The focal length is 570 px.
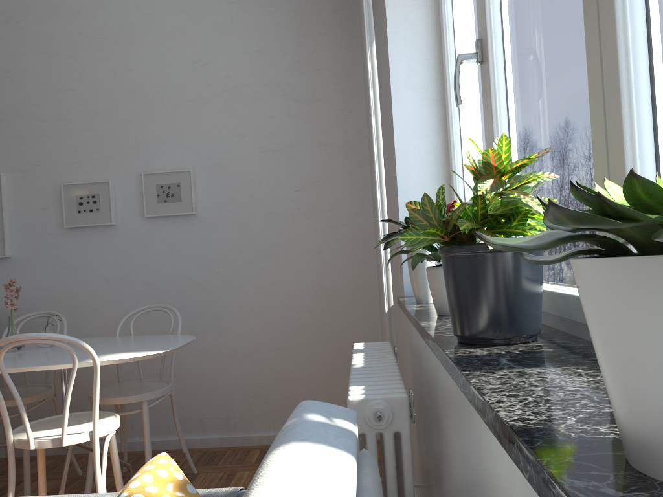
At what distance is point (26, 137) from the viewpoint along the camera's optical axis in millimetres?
3607

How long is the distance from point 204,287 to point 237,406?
76cm

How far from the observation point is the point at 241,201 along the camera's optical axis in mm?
3534

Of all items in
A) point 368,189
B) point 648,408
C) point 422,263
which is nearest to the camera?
point 648,408

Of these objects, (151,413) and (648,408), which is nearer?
(648,408)

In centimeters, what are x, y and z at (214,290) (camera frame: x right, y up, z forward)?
(-72, -20, 354)

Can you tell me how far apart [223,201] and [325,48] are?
113 centimetres

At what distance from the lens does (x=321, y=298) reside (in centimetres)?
351

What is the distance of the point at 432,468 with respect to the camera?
1.68m

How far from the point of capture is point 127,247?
11.7ft

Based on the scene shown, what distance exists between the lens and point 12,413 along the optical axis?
11.9 ft

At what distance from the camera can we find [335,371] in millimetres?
3504

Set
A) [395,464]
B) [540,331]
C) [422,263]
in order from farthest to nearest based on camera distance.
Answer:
[422,263] → [395,464] → [540,331]

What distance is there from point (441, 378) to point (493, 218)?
1.50 ft

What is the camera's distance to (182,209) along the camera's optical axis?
3510mm

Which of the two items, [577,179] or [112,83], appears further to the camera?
[112,83]

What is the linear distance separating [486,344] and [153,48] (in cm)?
323

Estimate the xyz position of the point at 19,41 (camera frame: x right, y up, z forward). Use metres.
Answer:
(-1.96, 1.36, 3.61)

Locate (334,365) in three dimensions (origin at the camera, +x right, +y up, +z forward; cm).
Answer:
(2, -66, 350)

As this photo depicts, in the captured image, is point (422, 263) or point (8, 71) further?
point (8, 71)

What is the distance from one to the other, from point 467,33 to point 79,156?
2.59 m

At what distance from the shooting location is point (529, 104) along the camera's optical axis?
53.7 inches

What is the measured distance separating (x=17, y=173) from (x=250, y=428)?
7.11ft
